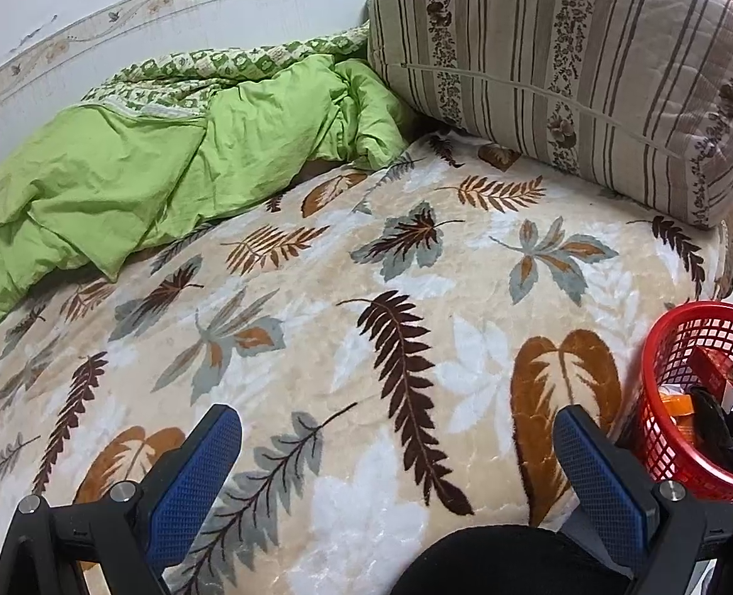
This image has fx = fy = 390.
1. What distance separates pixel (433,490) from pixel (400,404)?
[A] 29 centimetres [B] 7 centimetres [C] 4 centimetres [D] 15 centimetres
B
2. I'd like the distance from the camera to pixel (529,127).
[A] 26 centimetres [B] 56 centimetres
B
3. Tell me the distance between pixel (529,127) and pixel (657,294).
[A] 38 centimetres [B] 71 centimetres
A
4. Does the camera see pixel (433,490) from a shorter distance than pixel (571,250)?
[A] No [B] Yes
B
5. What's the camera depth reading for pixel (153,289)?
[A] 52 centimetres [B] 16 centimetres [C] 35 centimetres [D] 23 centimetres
A
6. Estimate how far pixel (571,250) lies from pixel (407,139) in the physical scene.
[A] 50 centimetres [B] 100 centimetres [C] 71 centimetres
A
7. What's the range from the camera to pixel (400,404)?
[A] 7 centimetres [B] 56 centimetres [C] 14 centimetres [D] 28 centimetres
D
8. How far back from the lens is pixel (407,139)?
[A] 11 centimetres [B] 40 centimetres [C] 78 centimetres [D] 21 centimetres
C
